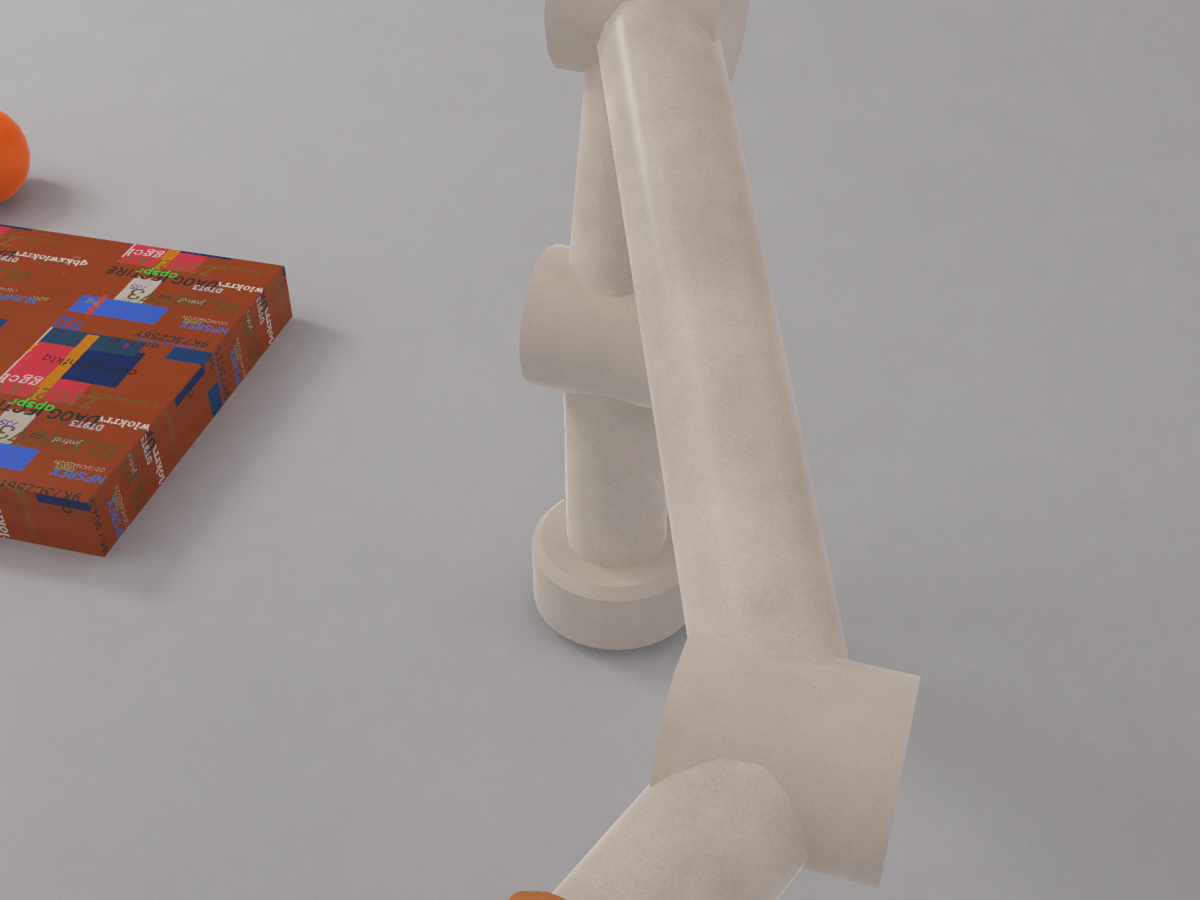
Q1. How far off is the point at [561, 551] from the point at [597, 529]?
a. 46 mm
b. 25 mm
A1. b.

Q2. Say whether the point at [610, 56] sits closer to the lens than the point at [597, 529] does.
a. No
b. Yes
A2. b.

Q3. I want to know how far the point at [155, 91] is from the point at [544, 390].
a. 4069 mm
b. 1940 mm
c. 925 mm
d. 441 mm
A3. d.

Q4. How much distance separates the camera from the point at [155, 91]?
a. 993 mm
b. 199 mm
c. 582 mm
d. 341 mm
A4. a.

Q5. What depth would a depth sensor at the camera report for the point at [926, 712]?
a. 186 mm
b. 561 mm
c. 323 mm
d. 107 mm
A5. b.

